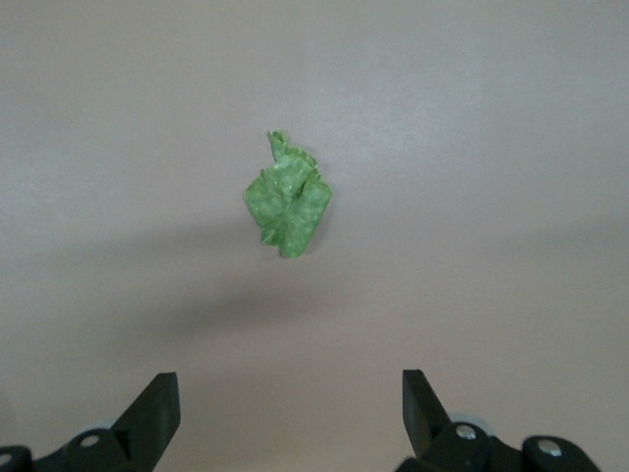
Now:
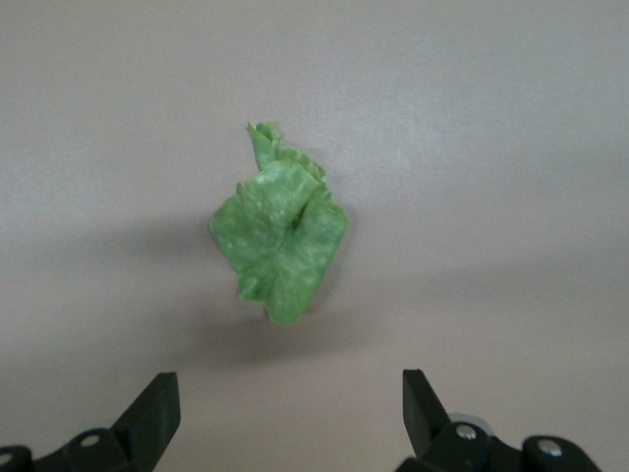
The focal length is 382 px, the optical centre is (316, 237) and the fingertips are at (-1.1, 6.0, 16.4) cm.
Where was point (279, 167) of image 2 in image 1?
[288, 159]
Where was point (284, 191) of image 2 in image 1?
[291, 174]
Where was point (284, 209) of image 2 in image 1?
[291, 185]
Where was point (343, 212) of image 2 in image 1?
[328, 187]
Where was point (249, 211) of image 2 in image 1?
[269, 187]
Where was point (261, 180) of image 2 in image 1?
[277, 167]
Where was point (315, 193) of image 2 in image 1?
[311, 175]
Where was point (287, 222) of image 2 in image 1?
[293, 193]
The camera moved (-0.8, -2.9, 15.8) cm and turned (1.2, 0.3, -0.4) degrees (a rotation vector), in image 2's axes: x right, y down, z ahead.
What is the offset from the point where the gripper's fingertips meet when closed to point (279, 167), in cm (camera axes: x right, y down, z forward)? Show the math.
Same point in image 1: (288, 159)
Lens distortion: small
Without the rotation = (288, 159) rotated by (-1.2, -0.3, 0.4) degrees = (287, 167)
Parallax in x = 287 - 279 = 8 px, too small to triangulate
Depth ≈ 25.5 cm
Right of the camera = (x - centre x) × depth / focal length = (279 - 316) × 25.5 / 382 = -2.5 cm
Down from the camera = (y - centre y) × depth / focal length = (167 - 237) × 25.5 / 382 = -4.7 cm
Offset = (right, down, depth) - fingertips = (-2.5, -4.7, 25.5) - (-1.1, 6.0, 16.4) = (-1.4, -10.7, 9.1) cm
Would the fingertips close on that exact spot? no
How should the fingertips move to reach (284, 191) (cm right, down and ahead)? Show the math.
Same point in image 1: (291, 174)
Lens distortion: small, but the point shifts too little to triangulate reliably
Depth ≈ 25.5 cm
Right of the camera = (x - centre x) × depth / focal length = (284 - 316) × 25.5 / 382 = -2.1 cm
Down from the camera = (y - centre y) × depth / focal length = (191 - 237) × 25.5 / 382 = -3.1 cm
Offset = (right, down, depth) - fingertips = (-2.1, -3.1, 25.5) - (-1.1, 6.0, 16.4) = (-1.0, -9.1, 9.1) cm
Would the fingertips close on that exact spot? no
